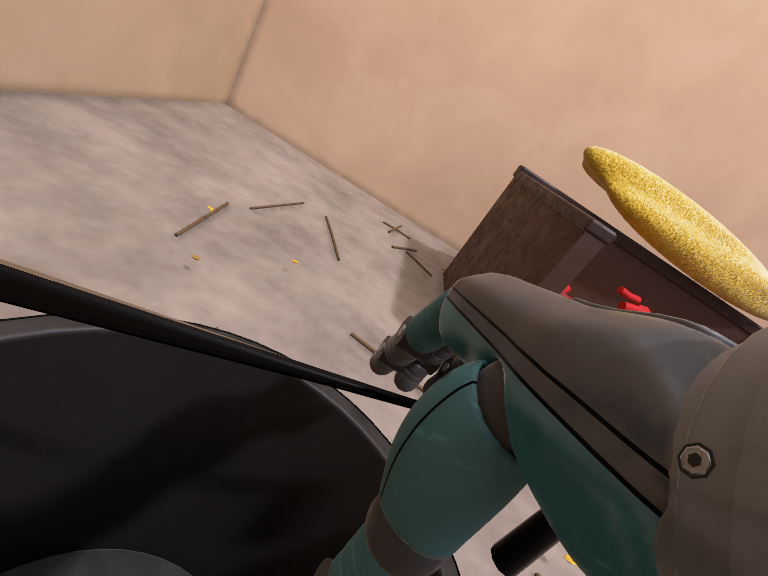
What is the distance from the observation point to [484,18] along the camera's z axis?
1759mm

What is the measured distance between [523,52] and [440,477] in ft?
6.965

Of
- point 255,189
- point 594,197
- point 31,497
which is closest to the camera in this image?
point 31,497

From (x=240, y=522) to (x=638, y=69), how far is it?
2.229m

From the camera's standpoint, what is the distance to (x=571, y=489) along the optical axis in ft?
0.198

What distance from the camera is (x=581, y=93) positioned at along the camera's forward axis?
1.828m

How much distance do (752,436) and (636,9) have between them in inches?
89.80

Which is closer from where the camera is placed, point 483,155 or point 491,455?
point 491,455

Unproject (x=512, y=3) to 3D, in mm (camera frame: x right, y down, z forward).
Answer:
(558, -1236, 1725)

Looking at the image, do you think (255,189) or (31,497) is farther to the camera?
(255,189)

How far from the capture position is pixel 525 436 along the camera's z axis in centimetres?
7.0

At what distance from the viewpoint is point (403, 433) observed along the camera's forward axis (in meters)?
0.096

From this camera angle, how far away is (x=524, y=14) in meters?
1.736

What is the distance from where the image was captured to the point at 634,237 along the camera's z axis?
2.052 metres

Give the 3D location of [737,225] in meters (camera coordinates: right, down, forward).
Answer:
(1.755, -0.310, 1.971)

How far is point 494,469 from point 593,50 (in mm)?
2193

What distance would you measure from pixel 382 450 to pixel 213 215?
0.943 metres

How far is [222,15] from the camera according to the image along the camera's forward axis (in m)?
1.614

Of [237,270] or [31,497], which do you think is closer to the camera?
[31,497]

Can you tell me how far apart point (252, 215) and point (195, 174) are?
0.711 ft

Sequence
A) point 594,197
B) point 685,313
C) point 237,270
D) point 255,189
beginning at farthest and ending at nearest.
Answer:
point 594,197, point 685,313, point 255,189, point 237,270

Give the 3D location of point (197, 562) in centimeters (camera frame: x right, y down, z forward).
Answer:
(-19.0, 27.9, 40.4)

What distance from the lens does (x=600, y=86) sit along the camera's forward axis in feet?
5.932
